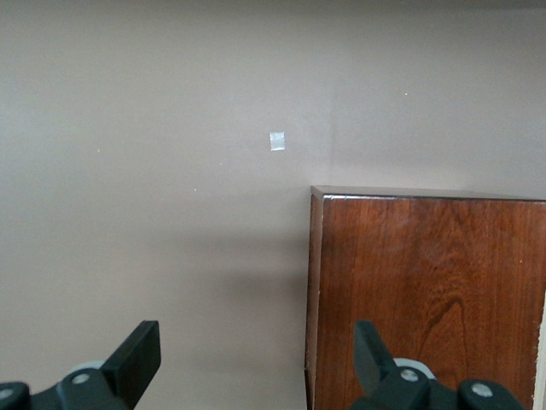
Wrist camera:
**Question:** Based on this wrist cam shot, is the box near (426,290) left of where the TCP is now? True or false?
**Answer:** false

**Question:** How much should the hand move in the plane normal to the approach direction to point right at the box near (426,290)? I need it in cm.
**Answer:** right by 18.1 centimetres, then down by 4.9 centimetres

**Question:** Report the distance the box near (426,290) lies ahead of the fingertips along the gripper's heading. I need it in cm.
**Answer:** 20.5 centimetres

